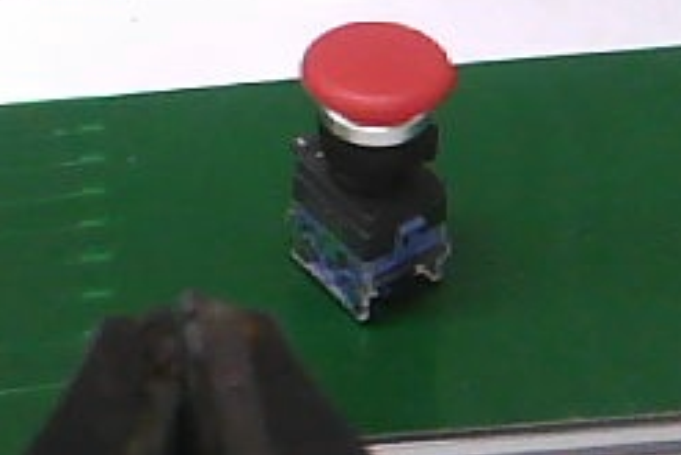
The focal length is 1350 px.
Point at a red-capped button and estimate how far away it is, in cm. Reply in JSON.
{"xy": [376, 73], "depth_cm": 34.3}
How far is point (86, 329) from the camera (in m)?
0.37
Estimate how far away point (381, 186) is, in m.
0.35
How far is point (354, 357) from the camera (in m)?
0.36
